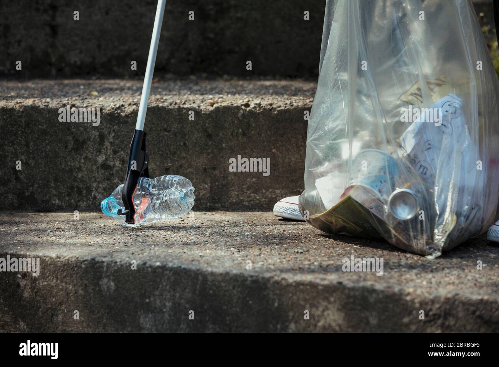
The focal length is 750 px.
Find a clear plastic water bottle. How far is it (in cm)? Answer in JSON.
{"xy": [153, 199], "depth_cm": 154.8}
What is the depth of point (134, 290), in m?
1.240
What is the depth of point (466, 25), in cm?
133.2
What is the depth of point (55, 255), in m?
1.293
